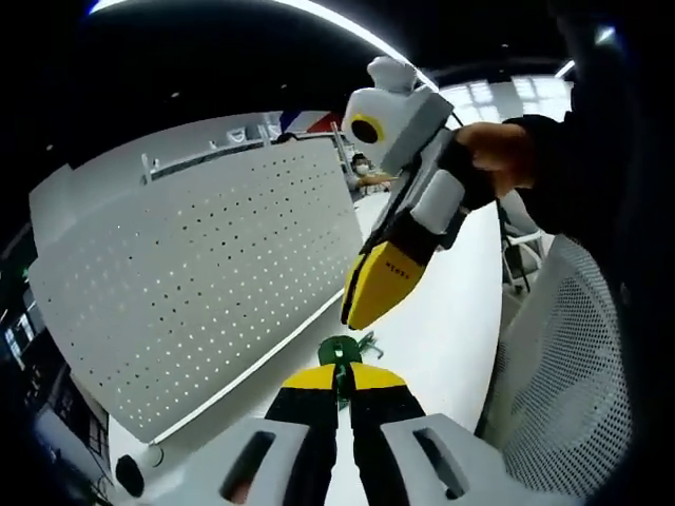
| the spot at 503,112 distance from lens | 308.1 cm |
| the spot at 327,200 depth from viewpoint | 50.7 cm |
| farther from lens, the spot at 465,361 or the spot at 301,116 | The spot at 301,116 |
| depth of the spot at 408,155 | 14.7 cm |
